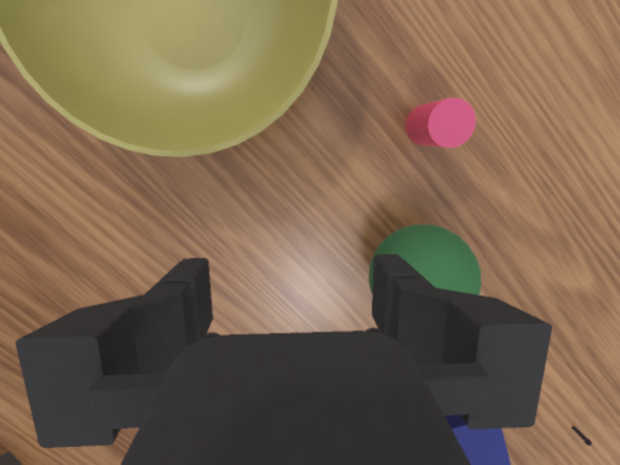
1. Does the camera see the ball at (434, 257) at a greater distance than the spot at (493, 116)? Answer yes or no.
no
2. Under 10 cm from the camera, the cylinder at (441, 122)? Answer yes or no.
no
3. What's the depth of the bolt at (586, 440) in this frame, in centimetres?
30.5 cm
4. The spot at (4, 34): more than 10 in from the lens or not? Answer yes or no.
no
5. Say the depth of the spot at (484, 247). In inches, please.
10.3 in
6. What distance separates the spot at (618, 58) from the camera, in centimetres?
23.2 cm
